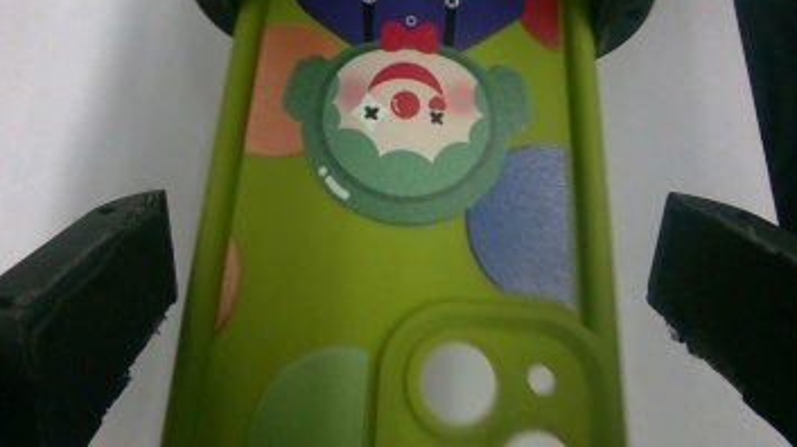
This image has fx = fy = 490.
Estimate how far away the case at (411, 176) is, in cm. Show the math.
Real size ~ 7.3 cm
Opposite edges: (211, 176), (603, 176)
Size in pixels = 603 - 211 = 392 px
Distance from the camera = focal length * real size / size in pixels = 490 * 7.3 / 392 = 9.1 cm
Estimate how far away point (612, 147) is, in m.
0.189
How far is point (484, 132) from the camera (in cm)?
9.3
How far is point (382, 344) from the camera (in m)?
0.082
